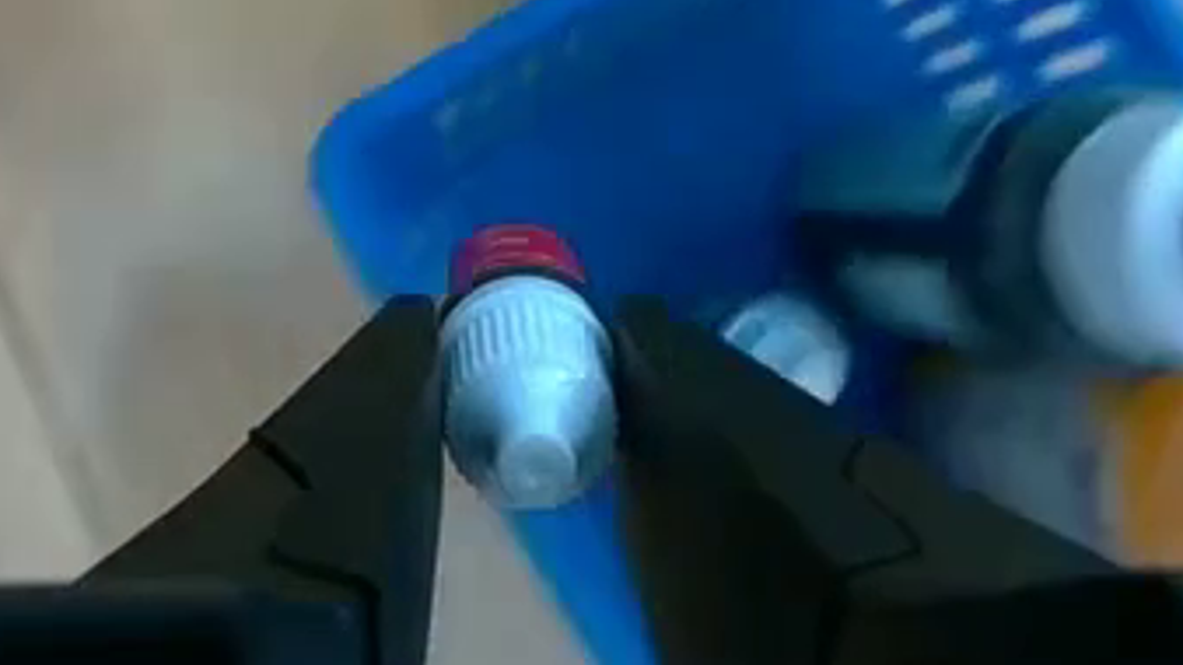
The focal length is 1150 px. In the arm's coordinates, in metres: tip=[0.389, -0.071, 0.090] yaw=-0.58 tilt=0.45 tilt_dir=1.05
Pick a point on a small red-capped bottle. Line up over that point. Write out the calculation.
Small red-capped bottle: pixel (519, 379)
Going straight down, the gripper lands at: (545, 359)
Error right in the picture ≈ -0.003 m
Error up in the picture ≈ -0.001 m
Picture right, in the arm's axes = (cos(yaw), sin(yaw)) = (cos(-0.58), sin(-0.58)) = (0.836, -0.548)
Picture up, in the arm's axes = (-sin(yaw), cos(yaw)) = (0.548, 0.836)
Move = error right × picture right + error up × picture up = -0.003 × (0.836, -0.548) + (-0.001) × (0.548, 0.836) = (-0.003, 0.001) m
Goal = tip + move = (0.389, -0.071) + (-0.003, 0.001) = (0.386, -0.070) m
Distance to move = √((-0.003)² + 0.001²) = 0.003 m
Already lined up (within 0.02 m)? 0.003 < 0.02, so yes
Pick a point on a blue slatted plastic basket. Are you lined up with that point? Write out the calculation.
Blue slatted plastic basket: pixel (796, 64)
Going straight down, the gripper lands at: (545, 359)
Error right in the picture ≈ 0.052 m
Error up in the picture ≈ 0.045 m
Picture right, in the arm's axes = (cos(yaw), sin(yaw)) = (cos(-0.58), sin(-0.58)) = (0.836, -0.548)
Picture up, in the arm's axes = (-sin(yaw), cos(yaw)) = (0.548, 0.836)
Move = error right × picture right + error up × picture up = 0.052 × (0.836, -0.548) + 0.045 × (0.548, 0.836) = (0.068, 0.009) m
Goal = tip + move = (0.389, -0.071) + (0.068, 0.009) = (0.457, -0.062) m
Distance to move = √(0.068² + 0.009²) = 0.069 m
Lined up (within 0.02 m)? 0.069 ≥ 0.02, so no
